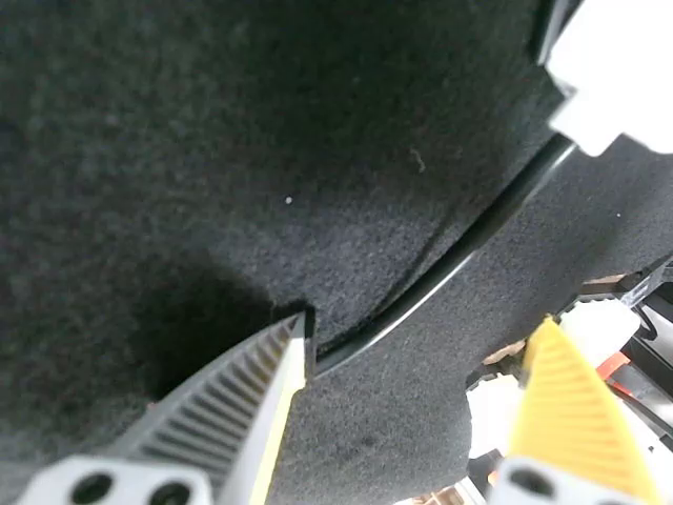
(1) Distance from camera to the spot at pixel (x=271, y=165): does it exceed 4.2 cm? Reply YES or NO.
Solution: YES
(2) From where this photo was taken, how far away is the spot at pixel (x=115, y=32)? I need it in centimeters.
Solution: Maybe 7.1 cm.
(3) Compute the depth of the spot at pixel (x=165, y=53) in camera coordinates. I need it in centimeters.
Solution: It's 7.6 cm away.
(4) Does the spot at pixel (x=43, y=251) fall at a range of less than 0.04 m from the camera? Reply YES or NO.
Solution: NO
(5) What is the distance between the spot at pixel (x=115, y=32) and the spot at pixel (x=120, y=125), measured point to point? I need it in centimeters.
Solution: 1.5 cm or so.
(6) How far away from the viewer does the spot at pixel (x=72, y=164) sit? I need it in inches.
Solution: 3.1 in or so.
